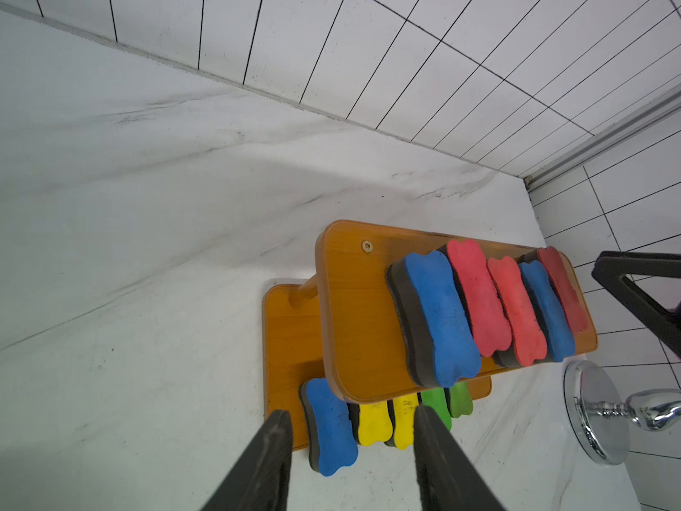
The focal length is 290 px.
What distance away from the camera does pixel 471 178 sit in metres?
0.556

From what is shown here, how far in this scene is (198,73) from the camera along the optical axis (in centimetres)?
34.4

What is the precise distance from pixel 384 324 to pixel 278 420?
91 millimetres

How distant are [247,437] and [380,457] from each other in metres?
0.134

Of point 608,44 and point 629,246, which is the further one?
point 629,246

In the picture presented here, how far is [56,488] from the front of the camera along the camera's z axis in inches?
7.08

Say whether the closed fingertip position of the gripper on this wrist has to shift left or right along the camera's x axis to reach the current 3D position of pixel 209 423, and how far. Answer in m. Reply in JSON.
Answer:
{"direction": "left", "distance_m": 0.105}

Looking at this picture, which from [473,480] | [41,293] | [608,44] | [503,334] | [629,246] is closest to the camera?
[473,480]

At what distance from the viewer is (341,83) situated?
394mm

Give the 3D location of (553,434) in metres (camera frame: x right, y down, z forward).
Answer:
(0.315, 0.248, 0.417)

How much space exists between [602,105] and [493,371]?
1.933 ft

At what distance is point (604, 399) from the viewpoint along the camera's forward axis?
477 mm

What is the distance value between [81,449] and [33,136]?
8.96 inches

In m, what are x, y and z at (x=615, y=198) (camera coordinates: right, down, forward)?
(0.547, -0.107, 0.562)

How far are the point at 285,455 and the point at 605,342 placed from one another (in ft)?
2.488

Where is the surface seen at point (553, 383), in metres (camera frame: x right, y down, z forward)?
(0.345, 0.194, 0.459)

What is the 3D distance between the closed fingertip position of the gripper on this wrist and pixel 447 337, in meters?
0.082

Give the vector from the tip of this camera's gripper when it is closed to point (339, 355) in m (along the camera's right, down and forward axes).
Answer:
(-0.002, -0.004, 0.049)

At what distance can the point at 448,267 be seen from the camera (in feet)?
0.573

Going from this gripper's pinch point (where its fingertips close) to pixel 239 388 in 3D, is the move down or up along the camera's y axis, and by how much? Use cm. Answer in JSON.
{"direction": "down", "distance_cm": 5.5}

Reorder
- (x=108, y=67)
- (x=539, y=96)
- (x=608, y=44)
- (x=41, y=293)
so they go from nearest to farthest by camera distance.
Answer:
(x=41, y=293)
(x=108, y=67)
(x=608, y=44)
(x=539, y=96)

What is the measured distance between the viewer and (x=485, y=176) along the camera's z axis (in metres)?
0.588

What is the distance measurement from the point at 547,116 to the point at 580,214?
228 mm

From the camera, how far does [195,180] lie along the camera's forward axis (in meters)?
0.288

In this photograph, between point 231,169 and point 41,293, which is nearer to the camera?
point 41,293

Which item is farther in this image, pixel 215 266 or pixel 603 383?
pixel 603 383

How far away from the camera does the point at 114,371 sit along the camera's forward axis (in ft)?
0.691
